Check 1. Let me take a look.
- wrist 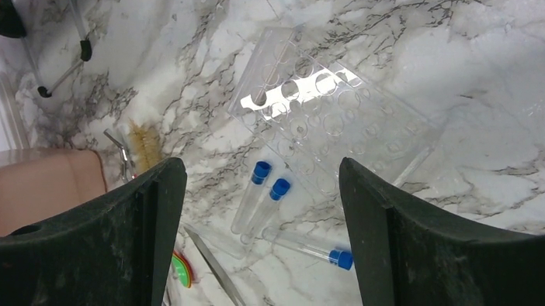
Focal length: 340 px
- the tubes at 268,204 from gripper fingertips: 6.3 inches
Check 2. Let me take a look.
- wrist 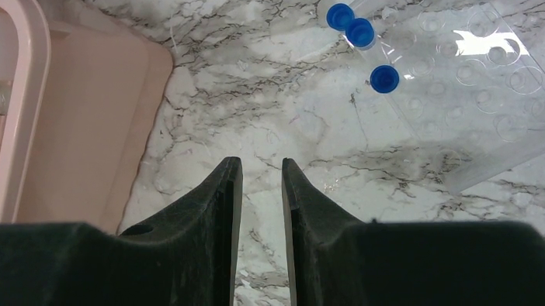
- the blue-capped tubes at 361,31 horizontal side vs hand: right
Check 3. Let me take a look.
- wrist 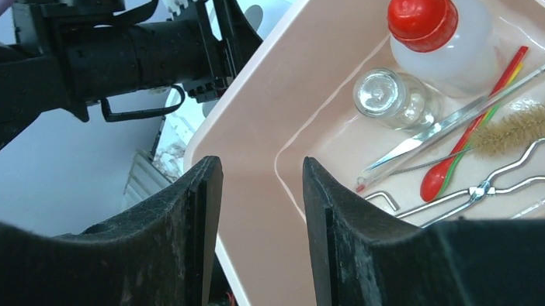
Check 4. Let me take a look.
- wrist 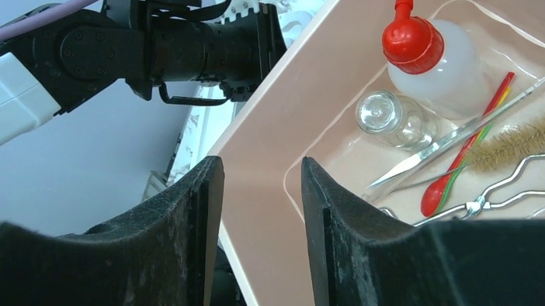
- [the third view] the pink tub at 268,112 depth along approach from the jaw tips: 4.4 inches
